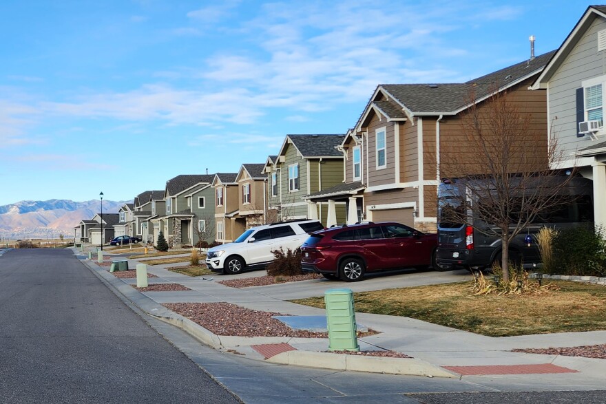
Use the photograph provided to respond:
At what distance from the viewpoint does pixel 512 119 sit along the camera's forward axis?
652 inches

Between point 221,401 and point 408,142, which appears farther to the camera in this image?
point 408,142

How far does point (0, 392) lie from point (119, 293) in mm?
14582

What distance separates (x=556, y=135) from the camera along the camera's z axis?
2112 cm

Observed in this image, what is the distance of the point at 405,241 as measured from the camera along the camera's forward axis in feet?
71.1

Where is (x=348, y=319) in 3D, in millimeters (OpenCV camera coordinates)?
(654, 1683, 9922)

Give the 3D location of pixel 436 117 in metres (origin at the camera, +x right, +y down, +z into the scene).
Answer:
(4.80, -3.04, 24.91)

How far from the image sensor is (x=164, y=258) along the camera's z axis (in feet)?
153

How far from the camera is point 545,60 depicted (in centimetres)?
2698

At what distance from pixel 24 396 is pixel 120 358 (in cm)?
252

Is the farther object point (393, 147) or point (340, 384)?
point (393, 147)

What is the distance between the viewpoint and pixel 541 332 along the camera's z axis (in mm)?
11625

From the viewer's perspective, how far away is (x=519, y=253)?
752 inches

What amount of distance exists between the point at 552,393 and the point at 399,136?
18.9m

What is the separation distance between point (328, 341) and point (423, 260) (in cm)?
1102

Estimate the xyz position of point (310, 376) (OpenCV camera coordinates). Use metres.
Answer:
(0.10, 2.28, 9.05)

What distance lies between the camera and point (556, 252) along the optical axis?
18.2 metres

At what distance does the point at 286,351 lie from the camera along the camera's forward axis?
10320 millimetres

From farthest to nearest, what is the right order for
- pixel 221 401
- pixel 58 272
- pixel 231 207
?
pixel 231 207 > pixel 58 272 > pixel 221 401

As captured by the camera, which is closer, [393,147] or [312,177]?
[393,147]

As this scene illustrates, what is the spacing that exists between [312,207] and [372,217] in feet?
28.2

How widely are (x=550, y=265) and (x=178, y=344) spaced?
424 inches

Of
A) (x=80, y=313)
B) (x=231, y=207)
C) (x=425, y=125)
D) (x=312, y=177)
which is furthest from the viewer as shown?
(x=231, y=207)
